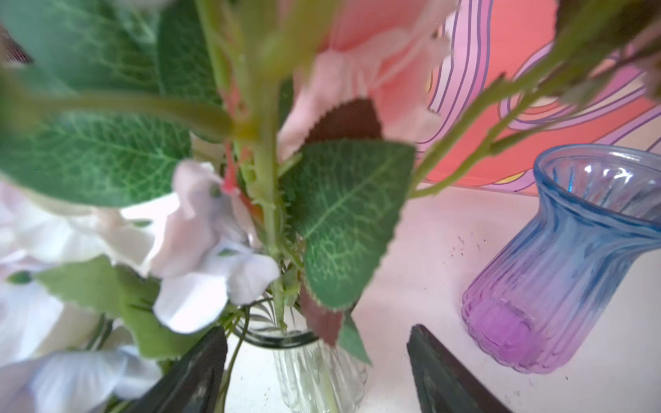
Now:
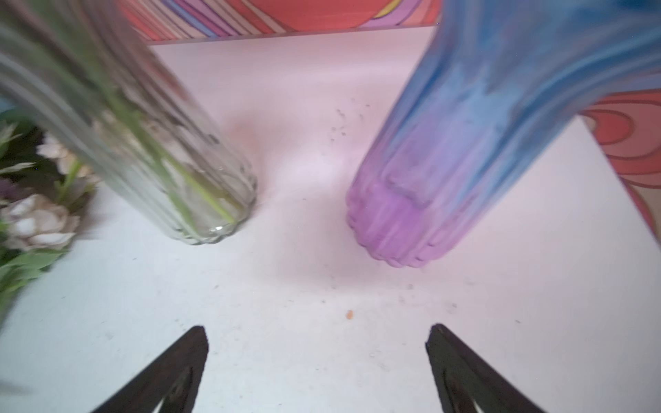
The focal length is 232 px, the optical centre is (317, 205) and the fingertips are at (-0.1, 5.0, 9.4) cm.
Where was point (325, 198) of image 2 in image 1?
[444, 294]
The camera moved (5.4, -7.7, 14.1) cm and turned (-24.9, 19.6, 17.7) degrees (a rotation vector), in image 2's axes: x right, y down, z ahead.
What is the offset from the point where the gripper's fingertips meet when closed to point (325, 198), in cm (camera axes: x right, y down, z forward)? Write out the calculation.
In image 1: (444, 294)
Lens distortion: small, but non-square pixels can throw off triangulation
Estimated depth ≈ 26.0 cm
Right of the camera = (x − centre x) × depth / focal length = (325 − 317) × 26.0 / 232 = 0.9 cm
Down from the camera = (y − centre y) × depth / focal length = (198 − 205) × 26.0 / 232 = -0.8 cm
Offset = (right, down, depth) − fingertips = (0.9, -0.8, 26.0) − (-0.1, 5.0, 9.4) = (1.0, -5.8, 16.6) cm
Between the fingers? no
